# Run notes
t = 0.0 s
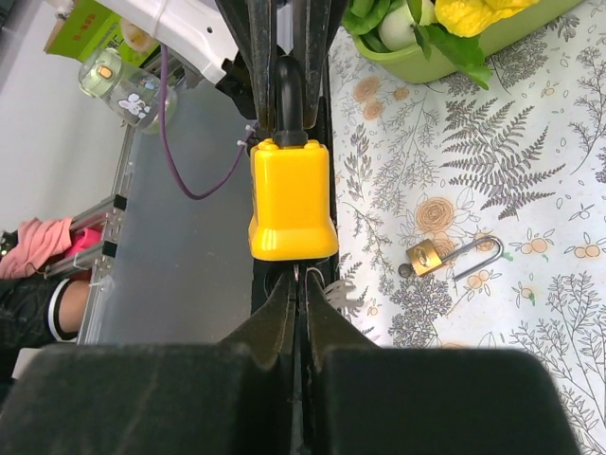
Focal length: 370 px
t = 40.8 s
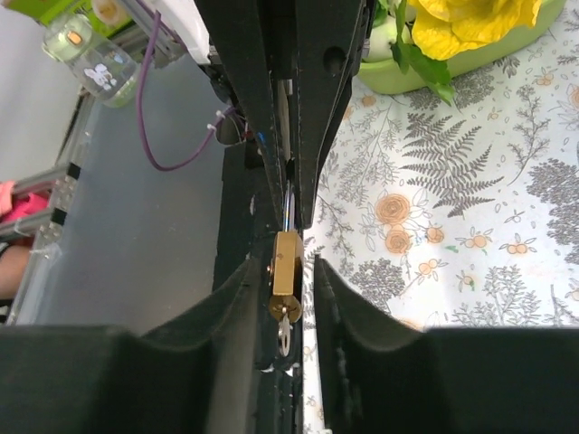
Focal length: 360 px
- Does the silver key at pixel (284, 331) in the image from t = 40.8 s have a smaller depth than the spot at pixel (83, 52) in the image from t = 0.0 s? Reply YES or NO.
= YES
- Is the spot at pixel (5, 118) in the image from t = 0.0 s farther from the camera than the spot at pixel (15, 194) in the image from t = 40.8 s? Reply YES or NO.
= YES
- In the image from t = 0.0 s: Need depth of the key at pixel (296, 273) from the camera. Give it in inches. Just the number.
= 5
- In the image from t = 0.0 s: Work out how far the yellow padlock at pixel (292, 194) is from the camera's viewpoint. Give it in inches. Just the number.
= 4
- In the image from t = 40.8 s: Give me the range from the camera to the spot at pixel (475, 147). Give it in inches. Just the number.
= 16
